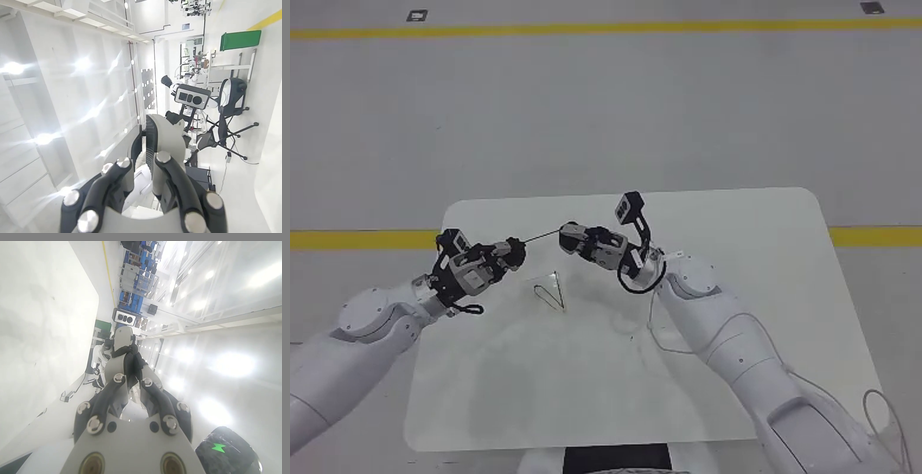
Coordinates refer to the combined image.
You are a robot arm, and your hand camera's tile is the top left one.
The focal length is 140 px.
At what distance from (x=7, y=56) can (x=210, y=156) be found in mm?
6122

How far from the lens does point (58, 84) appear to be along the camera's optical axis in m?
3.95

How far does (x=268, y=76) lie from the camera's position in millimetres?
1694

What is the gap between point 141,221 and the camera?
0.07 metres

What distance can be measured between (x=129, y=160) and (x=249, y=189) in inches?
103.55

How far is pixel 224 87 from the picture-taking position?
2.17 meters

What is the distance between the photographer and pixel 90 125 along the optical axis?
5064mm

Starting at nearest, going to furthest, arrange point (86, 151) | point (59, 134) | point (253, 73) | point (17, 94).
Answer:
point (253, 73), point (17, 94), point (59, 134), point (86, 151)

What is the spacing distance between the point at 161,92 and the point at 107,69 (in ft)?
10.69

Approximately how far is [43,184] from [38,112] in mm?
1907

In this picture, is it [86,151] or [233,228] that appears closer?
[233,228]

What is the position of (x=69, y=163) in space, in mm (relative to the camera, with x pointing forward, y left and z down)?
(4342, 2232, 1480)

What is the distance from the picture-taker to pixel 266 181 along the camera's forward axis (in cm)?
44.1

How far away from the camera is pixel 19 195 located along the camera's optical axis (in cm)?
315.0

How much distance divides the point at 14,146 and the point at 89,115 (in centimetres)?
221.8

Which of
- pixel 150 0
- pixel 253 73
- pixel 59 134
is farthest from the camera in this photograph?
pixel 150 0

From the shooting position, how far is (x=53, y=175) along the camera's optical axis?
13.314 feet

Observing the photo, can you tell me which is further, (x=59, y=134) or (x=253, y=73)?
(x=59, y=134)

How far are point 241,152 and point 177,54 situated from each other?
5.92 m

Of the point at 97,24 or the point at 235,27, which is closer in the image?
the point at 235,27

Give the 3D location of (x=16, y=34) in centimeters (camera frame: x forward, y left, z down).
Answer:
(341.0, 289.4, -187.8)

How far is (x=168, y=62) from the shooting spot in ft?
23.73

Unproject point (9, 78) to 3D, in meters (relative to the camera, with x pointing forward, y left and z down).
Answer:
(3.093, 2.805, -0.802)
